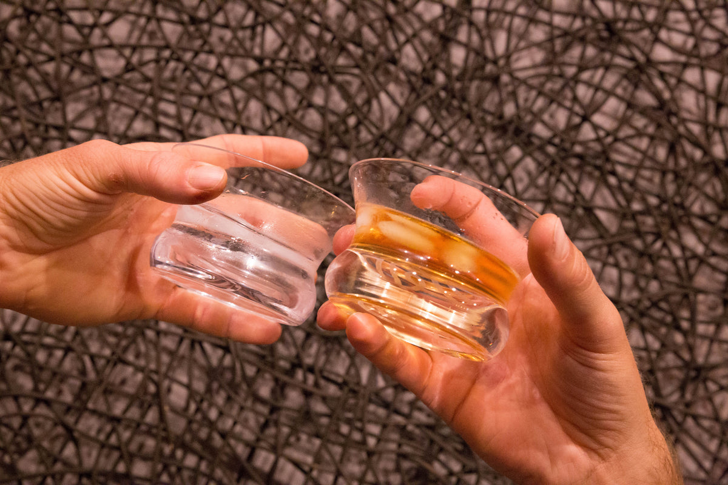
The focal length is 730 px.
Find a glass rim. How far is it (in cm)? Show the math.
Pixel: (451, 173)
Endpoints: (356, 161), (539, 214)
Size in pixels = √((539 - 356)² + (214 - 161)²) = 191 px
True size ≈ 8.6 cm
Distance = focal length · true size / size in pixels = 730 · 8.6 / 191 = 32.9 cm
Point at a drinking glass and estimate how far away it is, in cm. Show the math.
Pixel: (432, 256)
Endpoints: (349, 176), (508, 328)
Size in pixels = √((508 - 349)² + (328 - 176)²) = 220 px
True size ≈ 10.2 cm
Distance = focal length · true size / size in pixels = 730 · 10.2 / 220 = 33.8 cm
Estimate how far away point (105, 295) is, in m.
0.429
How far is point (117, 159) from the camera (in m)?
0.340
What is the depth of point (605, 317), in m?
0.332
